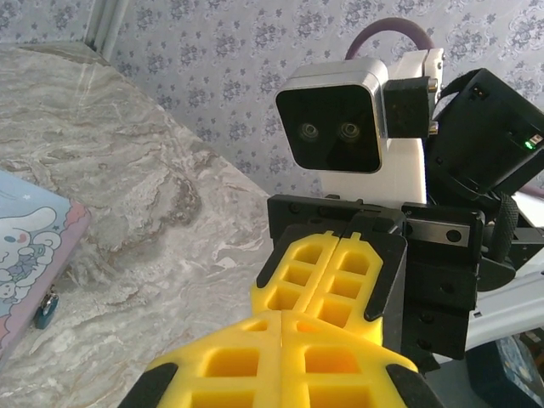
> Are my fingertips within 50 cm of the blue padlock?
Yes.
